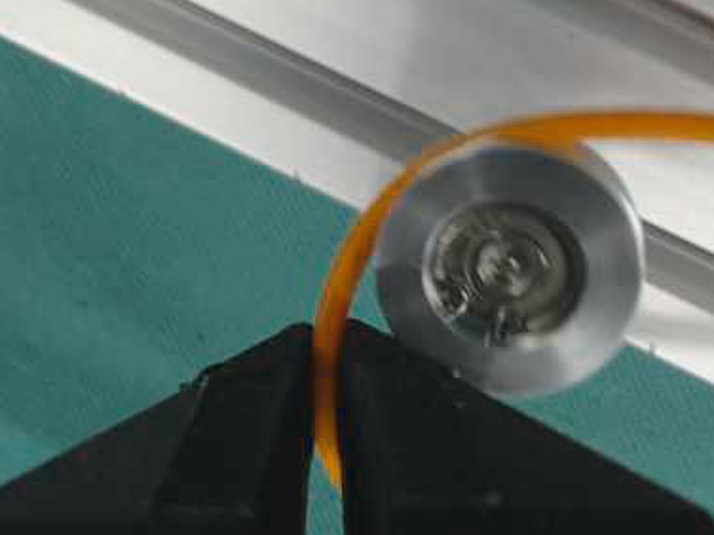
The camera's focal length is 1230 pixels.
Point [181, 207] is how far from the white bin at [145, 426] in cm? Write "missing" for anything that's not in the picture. missing
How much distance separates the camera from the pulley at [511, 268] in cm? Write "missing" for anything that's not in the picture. 15.7 cm
